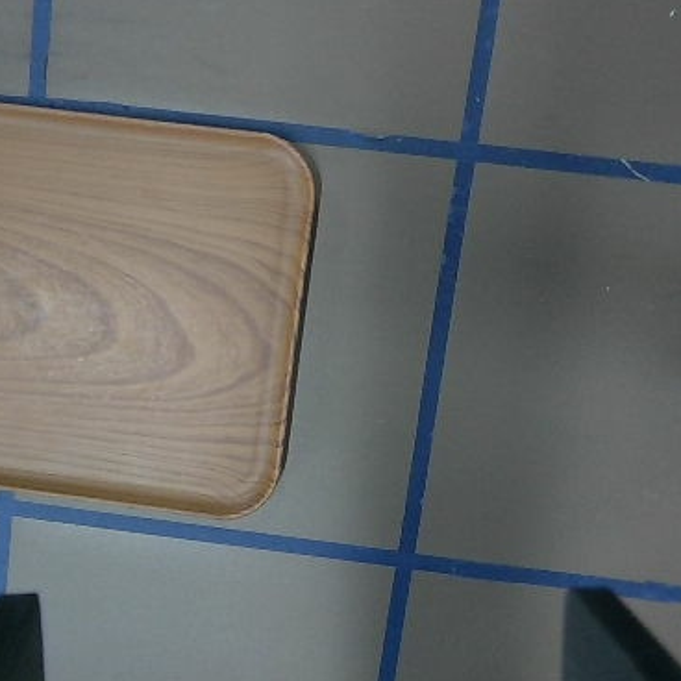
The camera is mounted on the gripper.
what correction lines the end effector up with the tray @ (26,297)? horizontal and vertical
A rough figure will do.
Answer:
Left: 5 in; up: 1 in
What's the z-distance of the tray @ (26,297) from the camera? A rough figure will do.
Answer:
20 in
